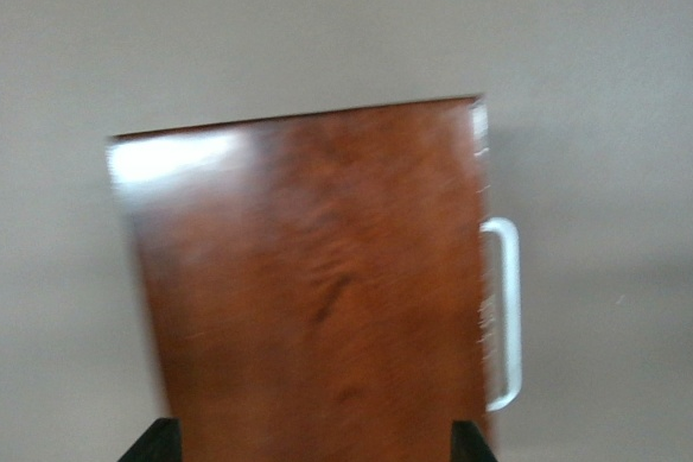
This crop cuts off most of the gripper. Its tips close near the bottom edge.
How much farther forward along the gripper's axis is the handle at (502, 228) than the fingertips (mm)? 369 millimetres
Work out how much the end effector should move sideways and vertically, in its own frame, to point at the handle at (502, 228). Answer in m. 0.190 metres right and 0.077 metres up
